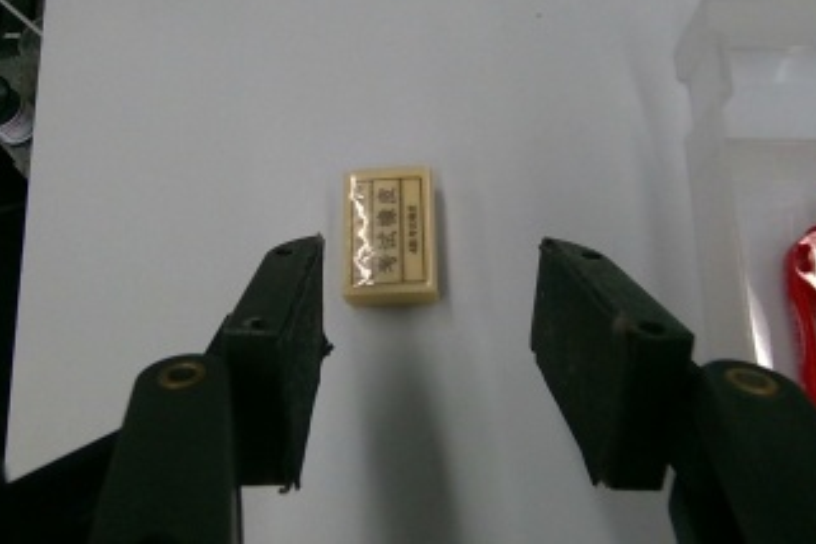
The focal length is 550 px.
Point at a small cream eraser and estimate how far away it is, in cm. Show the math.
Pixel: (390, 278)
Opposite edges: (391, 169), (391, 303)
Span in the image = 303 - 169 = 134 px
Real span ≈ 3.4 cm
Distance = focal length * real span / span in the image = 550 * 3.4 / 134 = 14.0 cm
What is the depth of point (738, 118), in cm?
14.7
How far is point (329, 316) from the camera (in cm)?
14.2
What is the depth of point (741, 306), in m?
0.13
